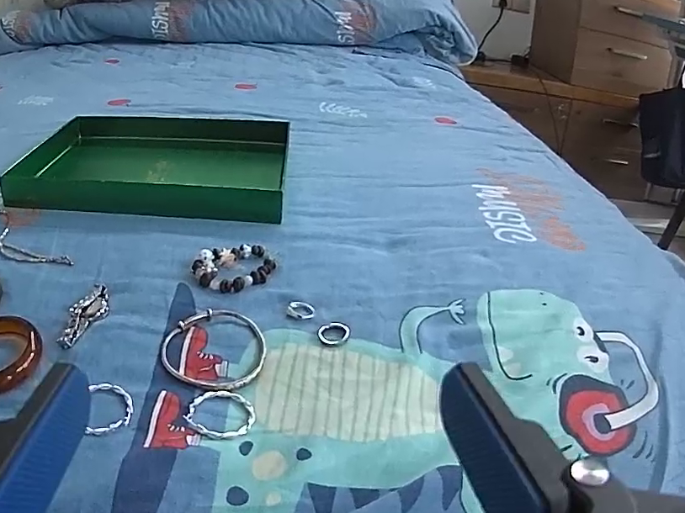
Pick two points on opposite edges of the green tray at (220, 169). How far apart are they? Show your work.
Actual size ≈ 31.4 cm
Edges: (23, 156), (284, 173)
Apparent size = √((284 - 23)² + (173 - 156)²) = 262 px
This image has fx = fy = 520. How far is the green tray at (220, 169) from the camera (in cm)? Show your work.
Distance from the camera = focal length · actual size / apparent size = 520 · 31.4 / 262 = 62.3 cm
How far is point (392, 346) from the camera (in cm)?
34.9
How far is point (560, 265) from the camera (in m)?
0.43
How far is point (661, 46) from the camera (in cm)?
145.0
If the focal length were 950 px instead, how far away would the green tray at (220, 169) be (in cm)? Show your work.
Distance from the camera = focal length · actual size / apparent size = 950 · 31.4 / 262 = 113.9 cm
